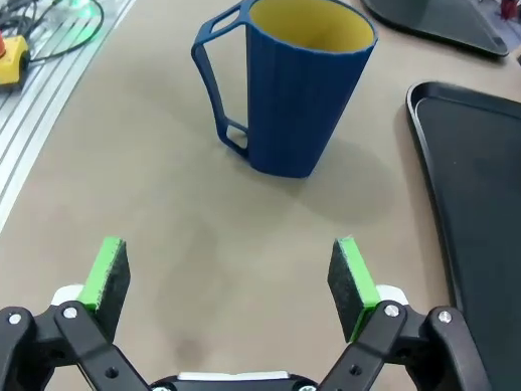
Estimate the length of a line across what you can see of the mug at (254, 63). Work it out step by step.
Actual size ≈ 10.1 cm
Opposite edges: (196, 34), (344, 108)
Size in pixels = √((344 − 196)² + (108 − 34)²) = 165 px
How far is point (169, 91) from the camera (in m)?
0.328
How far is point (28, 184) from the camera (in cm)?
25.1
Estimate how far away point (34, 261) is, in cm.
21.1
